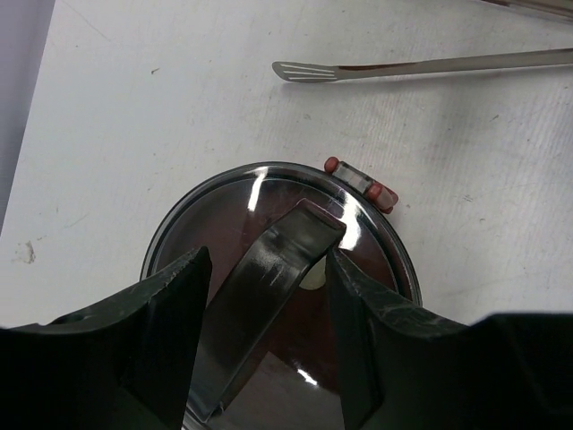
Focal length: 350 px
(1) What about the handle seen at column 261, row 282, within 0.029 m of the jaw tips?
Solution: yes
